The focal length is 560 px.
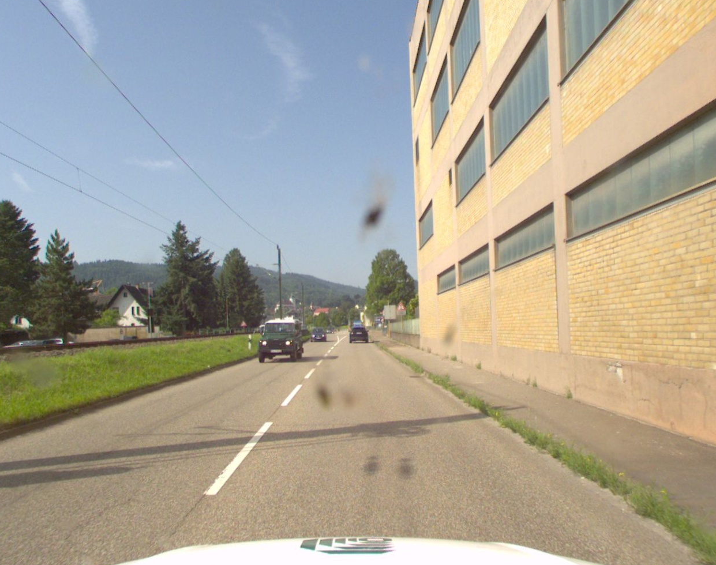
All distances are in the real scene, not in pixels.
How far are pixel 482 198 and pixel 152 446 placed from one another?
12878 millimetres

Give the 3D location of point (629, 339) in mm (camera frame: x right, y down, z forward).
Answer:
(3949, 854, 8294)

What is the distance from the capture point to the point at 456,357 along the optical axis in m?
22.1

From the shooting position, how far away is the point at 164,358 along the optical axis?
1854 centimetres

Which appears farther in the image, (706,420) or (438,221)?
(438,221)

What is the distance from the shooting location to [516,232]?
14.2 metres

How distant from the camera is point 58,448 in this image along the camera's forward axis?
7.15m

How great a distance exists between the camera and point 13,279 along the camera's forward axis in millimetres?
36722

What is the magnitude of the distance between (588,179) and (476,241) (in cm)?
833

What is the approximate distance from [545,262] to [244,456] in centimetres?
779

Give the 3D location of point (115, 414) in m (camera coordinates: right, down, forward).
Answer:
(-4.56, 2.45, 10.14)

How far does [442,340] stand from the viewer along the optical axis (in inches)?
1000

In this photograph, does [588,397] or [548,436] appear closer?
[548,436]

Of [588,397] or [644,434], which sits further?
[588,397]

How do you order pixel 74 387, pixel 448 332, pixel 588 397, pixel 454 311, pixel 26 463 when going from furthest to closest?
pixel 448 332
pixel 454 311
pixel 74 387
pixel 588 397
pixel 26 463

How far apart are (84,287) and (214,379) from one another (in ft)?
126

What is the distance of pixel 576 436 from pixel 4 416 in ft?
27.1

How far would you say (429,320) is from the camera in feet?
97.3

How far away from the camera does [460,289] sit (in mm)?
20903

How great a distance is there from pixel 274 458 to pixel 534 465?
2.95 m

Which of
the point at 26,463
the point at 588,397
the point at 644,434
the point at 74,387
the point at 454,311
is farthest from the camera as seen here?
the point at 454,311

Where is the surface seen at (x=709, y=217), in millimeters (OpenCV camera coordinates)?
(3898, -692, 6451)

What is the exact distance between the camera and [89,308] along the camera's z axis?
47921 millimetres
